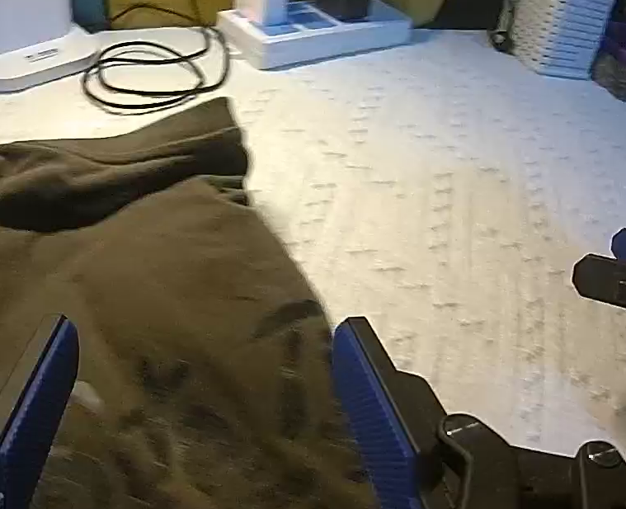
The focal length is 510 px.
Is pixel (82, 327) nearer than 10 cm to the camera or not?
no
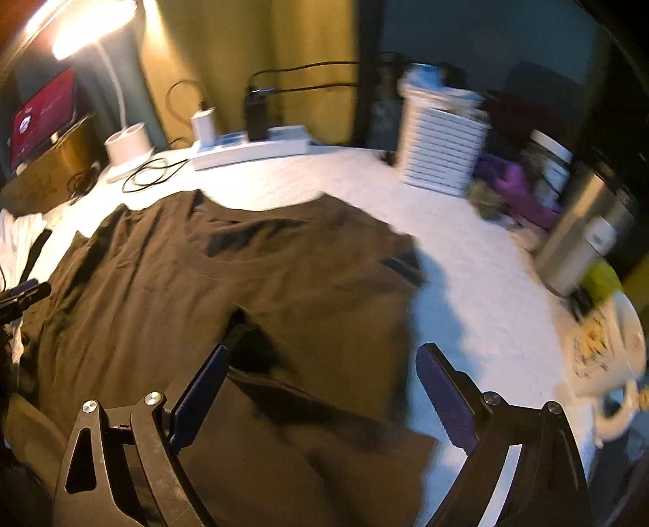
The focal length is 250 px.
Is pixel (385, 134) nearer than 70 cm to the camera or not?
yes
